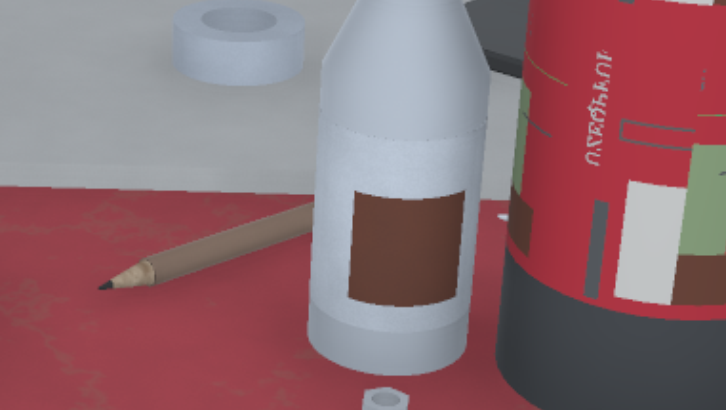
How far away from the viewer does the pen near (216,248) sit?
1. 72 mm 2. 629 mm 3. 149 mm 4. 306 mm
2. 629 mm
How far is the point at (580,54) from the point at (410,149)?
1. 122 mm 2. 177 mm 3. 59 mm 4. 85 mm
3. 59 mm
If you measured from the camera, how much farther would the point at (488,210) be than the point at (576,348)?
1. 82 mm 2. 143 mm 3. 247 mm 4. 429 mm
2. 143 mm
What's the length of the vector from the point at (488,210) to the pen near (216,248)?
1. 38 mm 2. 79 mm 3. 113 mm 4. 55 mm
3. 113 mm
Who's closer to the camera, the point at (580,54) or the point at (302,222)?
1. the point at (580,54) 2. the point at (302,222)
1. the point at (580,54)
